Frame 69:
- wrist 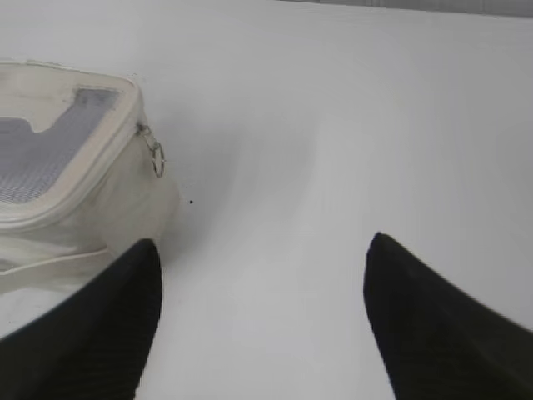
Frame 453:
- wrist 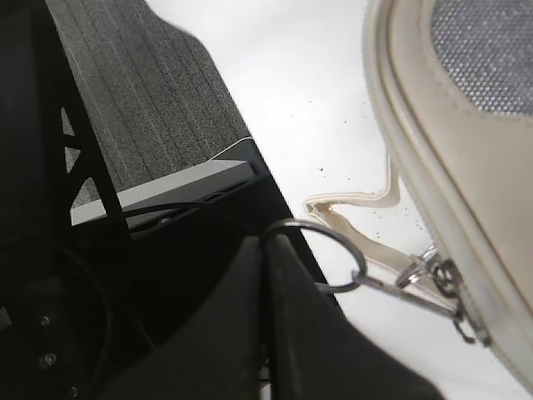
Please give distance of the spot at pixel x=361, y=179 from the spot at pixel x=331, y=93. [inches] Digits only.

2.2

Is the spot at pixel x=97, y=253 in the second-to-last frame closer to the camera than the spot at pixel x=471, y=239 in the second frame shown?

No.

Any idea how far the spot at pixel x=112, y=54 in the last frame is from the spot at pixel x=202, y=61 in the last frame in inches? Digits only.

13.9

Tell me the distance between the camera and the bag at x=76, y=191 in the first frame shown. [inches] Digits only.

10.1

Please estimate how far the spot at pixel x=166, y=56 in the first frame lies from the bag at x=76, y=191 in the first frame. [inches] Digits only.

13.3

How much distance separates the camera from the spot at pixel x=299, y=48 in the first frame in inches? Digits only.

21.2

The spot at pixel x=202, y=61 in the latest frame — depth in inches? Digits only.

47.4

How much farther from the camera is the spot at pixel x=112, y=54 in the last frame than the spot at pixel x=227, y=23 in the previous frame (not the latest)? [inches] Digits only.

30.2

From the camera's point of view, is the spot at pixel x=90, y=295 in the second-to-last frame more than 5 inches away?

No.

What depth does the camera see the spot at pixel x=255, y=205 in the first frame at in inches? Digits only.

16.1

